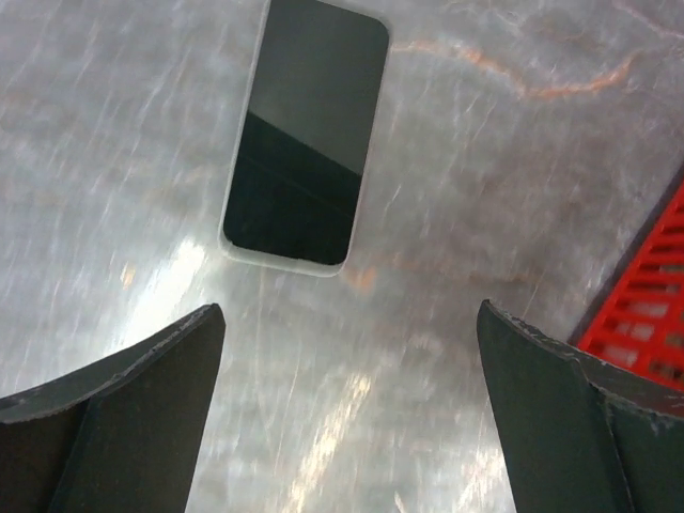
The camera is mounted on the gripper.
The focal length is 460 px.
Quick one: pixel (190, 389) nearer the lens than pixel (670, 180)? Yes
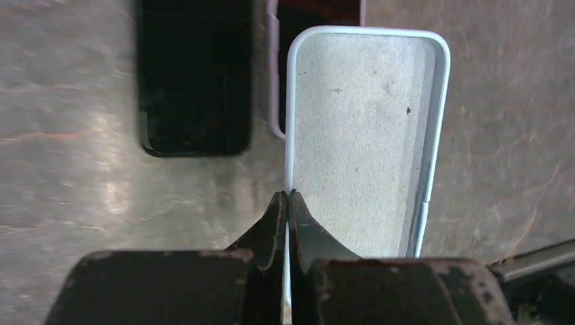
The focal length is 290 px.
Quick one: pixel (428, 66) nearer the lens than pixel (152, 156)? Yes
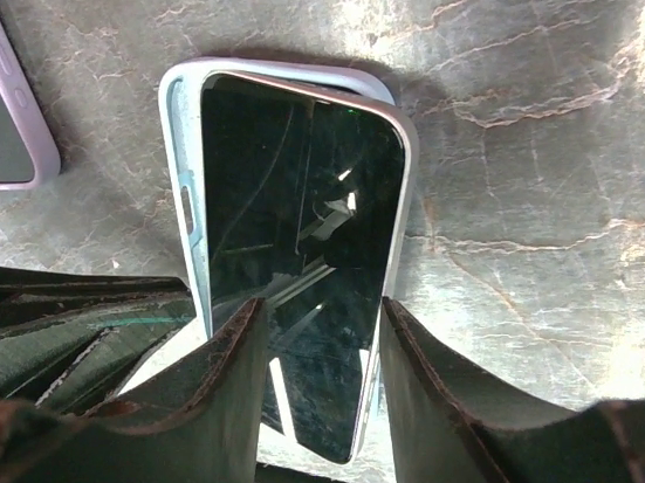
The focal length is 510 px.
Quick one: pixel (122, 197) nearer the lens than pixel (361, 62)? No
